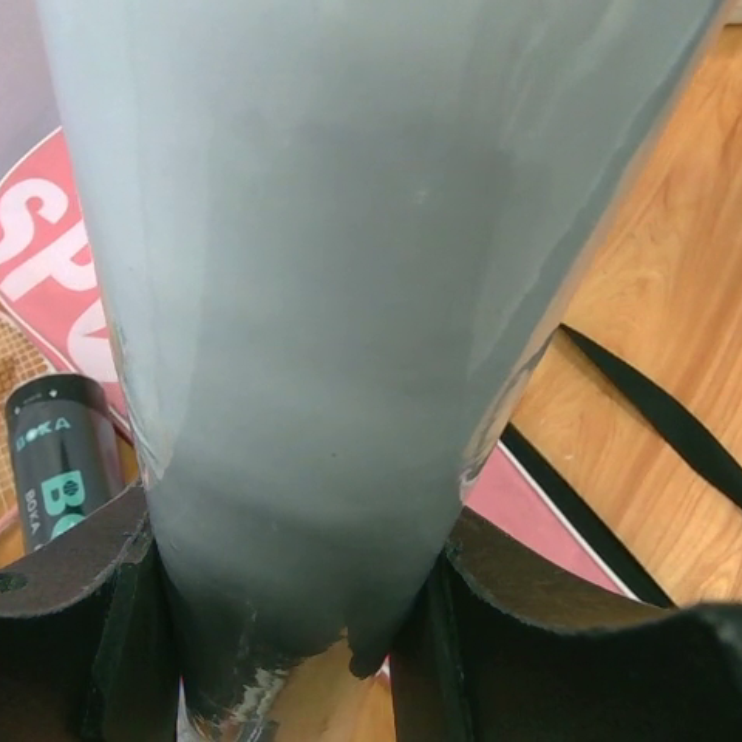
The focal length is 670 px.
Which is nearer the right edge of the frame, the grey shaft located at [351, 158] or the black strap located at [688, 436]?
The black strap
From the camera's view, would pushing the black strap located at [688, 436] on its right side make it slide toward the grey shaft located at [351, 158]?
Yes
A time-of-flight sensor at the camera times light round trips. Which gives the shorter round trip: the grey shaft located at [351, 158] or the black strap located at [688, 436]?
The grey shaft
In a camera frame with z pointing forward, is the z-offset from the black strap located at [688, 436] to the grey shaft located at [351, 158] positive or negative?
Negative
